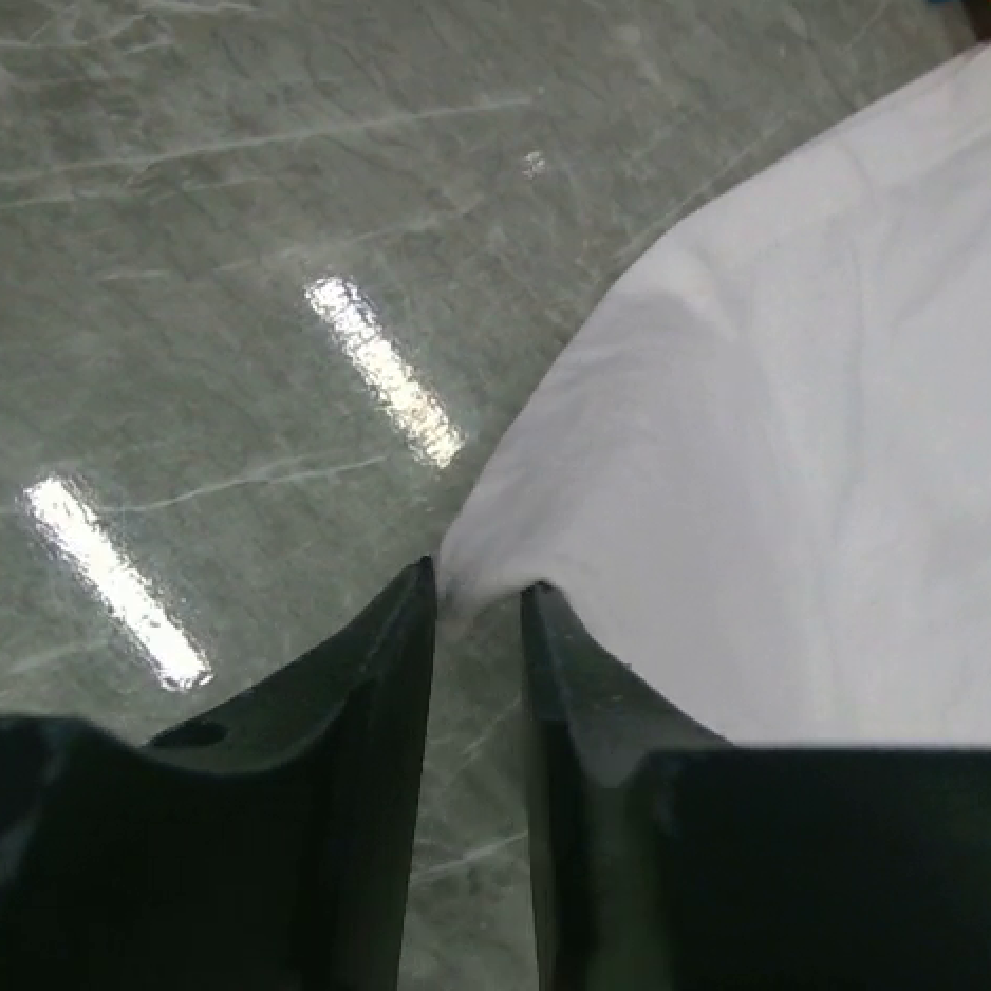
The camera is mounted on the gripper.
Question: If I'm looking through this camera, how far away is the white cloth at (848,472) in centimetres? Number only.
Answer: 29.0

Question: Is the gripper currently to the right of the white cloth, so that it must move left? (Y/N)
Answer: N

